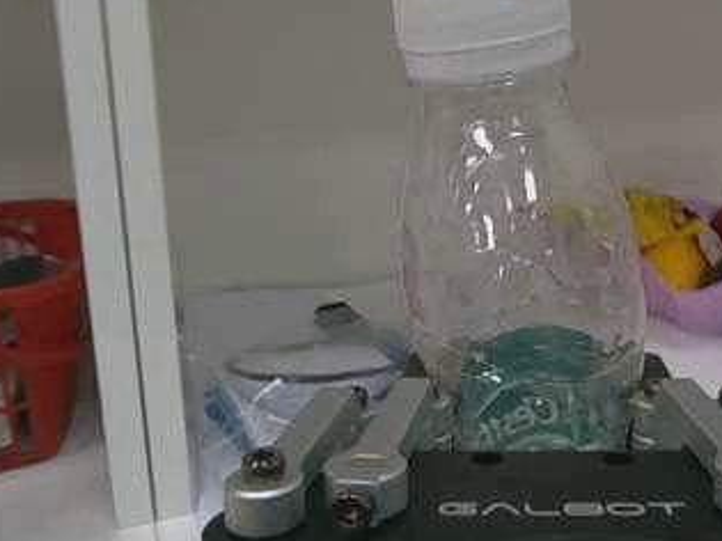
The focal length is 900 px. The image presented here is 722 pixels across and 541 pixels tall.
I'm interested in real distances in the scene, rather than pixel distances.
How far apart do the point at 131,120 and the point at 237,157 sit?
0.889ft

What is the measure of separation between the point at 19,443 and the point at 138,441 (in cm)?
10.5

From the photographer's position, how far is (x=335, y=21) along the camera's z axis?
0.679 meters

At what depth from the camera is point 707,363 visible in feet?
2.075

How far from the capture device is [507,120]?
0.547 feet

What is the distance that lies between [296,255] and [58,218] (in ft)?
0.595

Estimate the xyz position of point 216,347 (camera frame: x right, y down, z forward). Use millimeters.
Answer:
(-97, 51, 649)

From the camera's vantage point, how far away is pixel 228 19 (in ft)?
2.166

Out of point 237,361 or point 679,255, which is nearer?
point 237,361

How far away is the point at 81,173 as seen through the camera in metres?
0.434

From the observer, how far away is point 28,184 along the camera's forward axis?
66.7cm

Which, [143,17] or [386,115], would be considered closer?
[143,17]

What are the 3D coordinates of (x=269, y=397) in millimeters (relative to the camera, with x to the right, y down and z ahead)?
(-49, 70, 524)

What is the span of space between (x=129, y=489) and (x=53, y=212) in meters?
0.237

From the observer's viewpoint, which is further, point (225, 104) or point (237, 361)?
point (225, 104)

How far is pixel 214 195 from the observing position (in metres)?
0.707

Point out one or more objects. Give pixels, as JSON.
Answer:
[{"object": "clear bottle", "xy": [512, 214]}]

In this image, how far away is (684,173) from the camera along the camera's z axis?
31.74 inches
